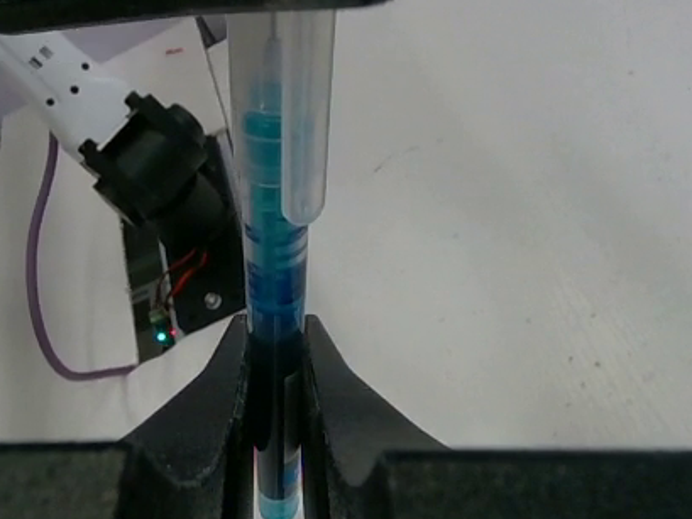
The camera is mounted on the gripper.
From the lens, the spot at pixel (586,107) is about 52.8 cm away.
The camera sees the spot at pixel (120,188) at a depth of 46.5 cm.
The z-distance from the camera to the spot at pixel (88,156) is 44.9 cm.
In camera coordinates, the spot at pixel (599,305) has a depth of 45.0 cm.
